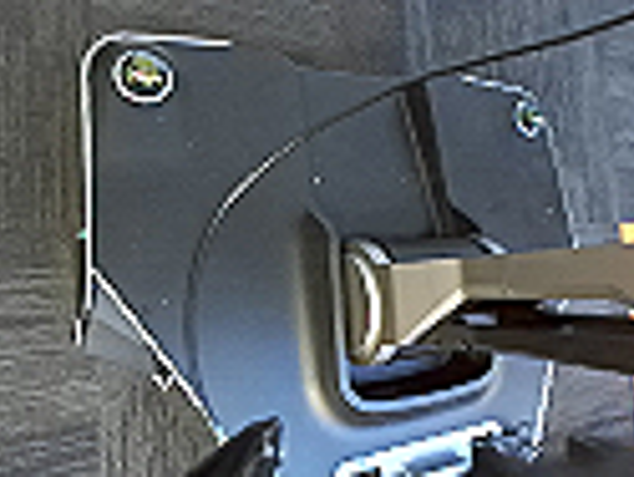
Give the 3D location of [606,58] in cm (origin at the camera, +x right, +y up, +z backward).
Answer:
(79.3, 49.4, -122.5)

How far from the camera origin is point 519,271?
0.300 metres

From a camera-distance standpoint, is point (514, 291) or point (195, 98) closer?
point (514, 291)

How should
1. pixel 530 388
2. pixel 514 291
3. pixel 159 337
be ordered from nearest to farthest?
pixel 514 291 → pixel 159 337 → pixel 530 388

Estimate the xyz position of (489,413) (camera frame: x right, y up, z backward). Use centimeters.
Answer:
(20.9, -21.2, -53.6)

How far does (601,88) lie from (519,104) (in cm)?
71.9

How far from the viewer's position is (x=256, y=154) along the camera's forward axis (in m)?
0.500

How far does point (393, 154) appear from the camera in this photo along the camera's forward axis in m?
0.618

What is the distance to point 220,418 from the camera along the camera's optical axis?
0.420 m

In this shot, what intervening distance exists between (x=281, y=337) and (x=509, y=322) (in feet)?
0.715

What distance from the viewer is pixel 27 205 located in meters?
0.653

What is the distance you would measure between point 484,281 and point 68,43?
27.45 inches

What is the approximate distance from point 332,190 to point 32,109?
1.501 feet

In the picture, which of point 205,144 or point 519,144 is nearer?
point 205,144

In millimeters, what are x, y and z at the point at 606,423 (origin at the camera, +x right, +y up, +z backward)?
(711, -455, -1074)

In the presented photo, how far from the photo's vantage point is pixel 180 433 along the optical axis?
69.5cm

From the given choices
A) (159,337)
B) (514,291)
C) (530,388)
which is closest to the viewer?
(514,291)

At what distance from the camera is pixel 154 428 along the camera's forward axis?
0.682 m

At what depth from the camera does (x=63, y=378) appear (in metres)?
0.644

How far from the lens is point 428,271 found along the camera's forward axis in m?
0.370

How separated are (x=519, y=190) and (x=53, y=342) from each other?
69.9 cm

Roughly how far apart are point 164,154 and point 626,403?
4.088ft
